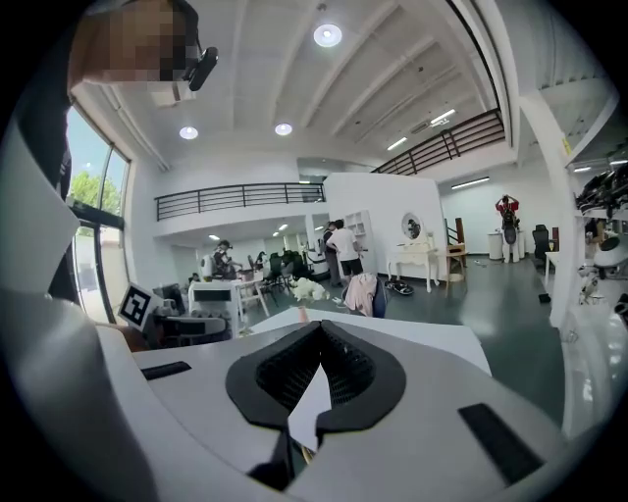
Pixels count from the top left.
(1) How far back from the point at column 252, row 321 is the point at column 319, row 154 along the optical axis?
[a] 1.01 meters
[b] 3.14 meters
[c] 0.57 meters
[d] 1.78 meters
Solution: [b] 3.14 meters
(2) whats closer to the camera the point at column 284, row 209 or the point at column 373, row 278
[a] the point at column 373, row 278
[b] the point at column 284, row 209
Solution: [a] the point at column 373, row 278
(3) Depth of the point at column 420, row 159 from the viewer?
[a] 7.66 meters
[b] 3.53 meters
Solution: [b] 3.53 meters
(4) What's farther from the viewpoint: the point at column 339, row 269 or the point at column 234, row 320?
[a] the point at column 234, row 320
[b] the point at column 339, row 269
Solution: [b] the point at column 339, row 269
